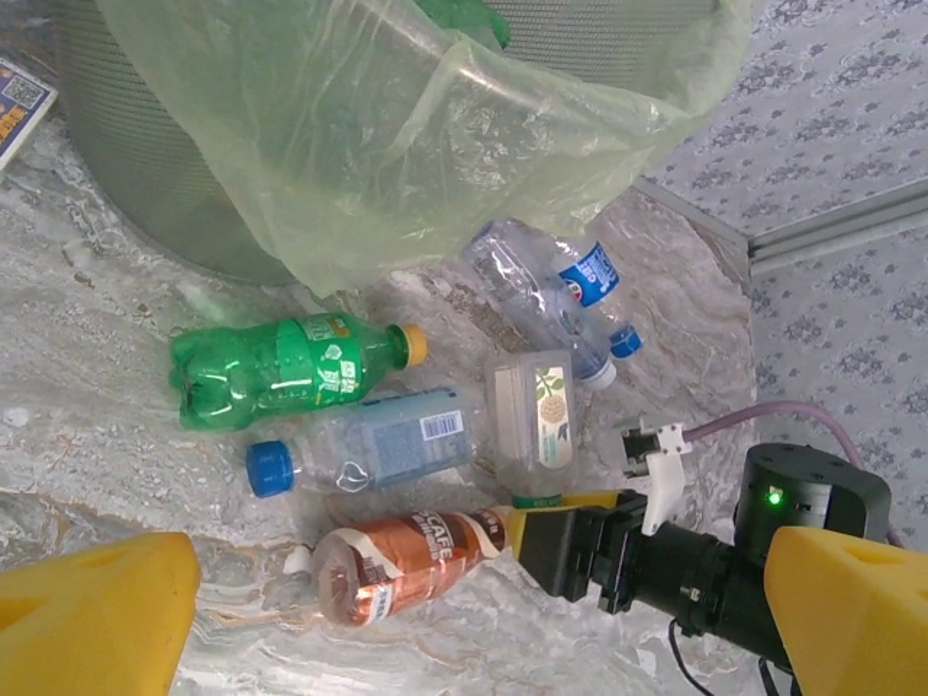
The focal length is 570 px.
[request] If the green bottle at (237, 377) and the blue label at (590, 279) traded places, would the green bottle at (237, 377) end up to the right or left of the blue label at (590, 279)?
(A) left
(B) right
[reply] B
[request] From this camera angle, which side of the blue-capped bottle at (371, 445) should you search to find the blue label at (590, 279): right or left?
(A) right
(B) left
[reply] A
[request] With a dark bar growing down from the image's top, would the blue label at (590, 279) stay uncovered longer than the blue-capped bottle at (371, 445)?
(A) yes
(B) no
[reply] B
[request] Suppose a depth sensor's output is colored so far things are bright and near things are dark. Which of the green bottle at (237, 377) or the blue label at (590, 279) shows up brighter?
(A) the green bottle
(B) the blue label
[reply] B
